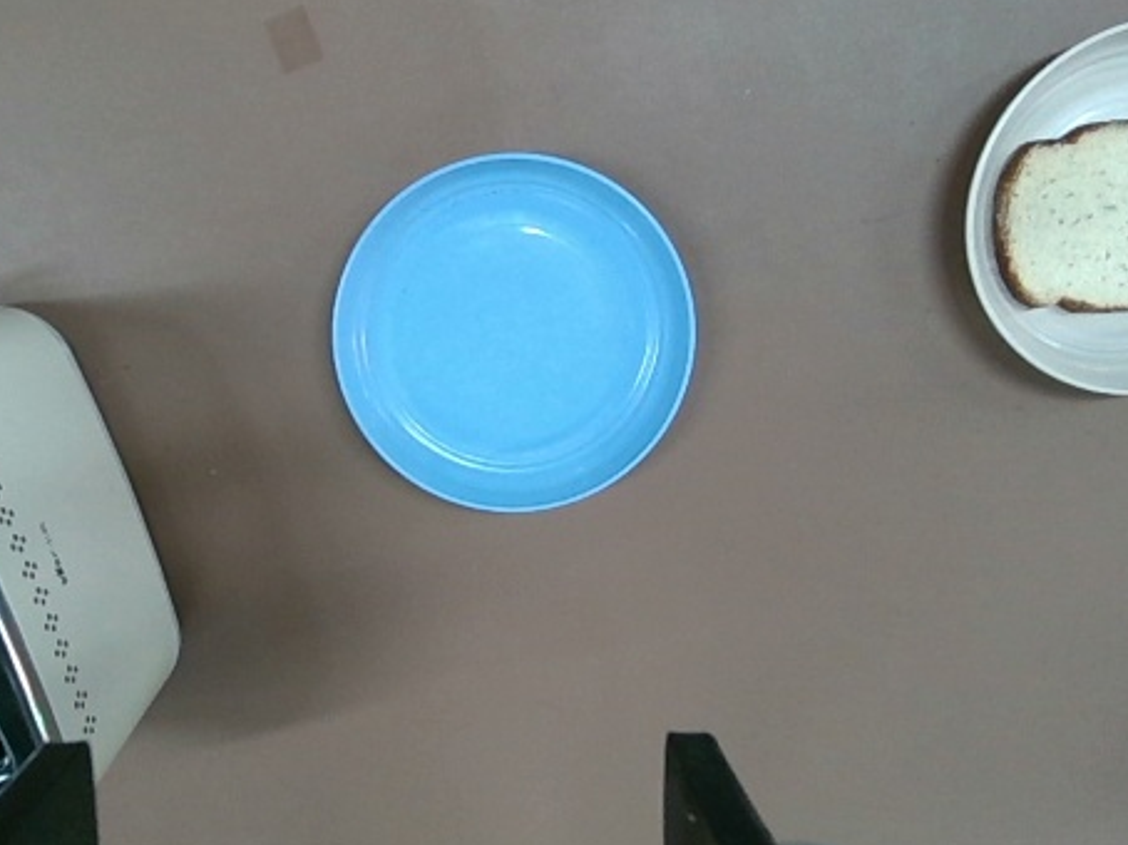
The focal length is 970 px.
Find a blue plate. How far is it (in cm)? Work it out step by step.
Position in the image: (515, 306)
Endpoints: (334, 333), (694, 333)
Size in the image = 694 - 334 = 360 px
Real size ≈ 19.9 cm
Depth = focal length · real size / size in the image = 970 · 19.9 / 360 = 53.6 cm
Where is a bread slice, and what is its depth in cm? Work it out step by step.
Position in the image: (1116, 210)
Endpoints: (1114, 123), (1114, 309)
Size in the image = 309 - 123 = 186 px
Real size ≈ 9.9 cm
Depth = focal length · real size / size in the image = 970 · 9.9 / 186 = 51.6 cm
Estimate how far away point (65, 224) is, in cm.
54.8
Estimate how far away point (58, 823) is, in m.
0.14
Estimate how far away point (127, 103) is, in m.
0.53
